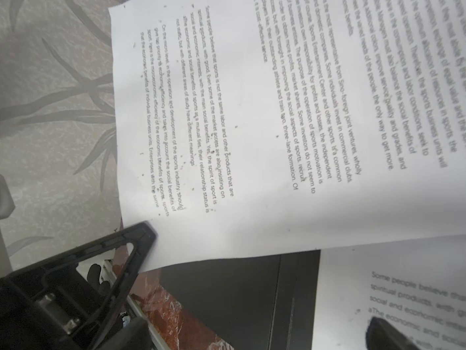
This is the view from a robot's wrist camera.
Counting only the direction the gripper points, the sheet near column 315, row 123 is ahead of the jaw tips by 3.5 in.
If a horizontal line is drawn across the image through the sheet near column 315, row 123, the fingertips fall below it.
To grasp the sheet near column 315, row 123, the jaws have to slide right.
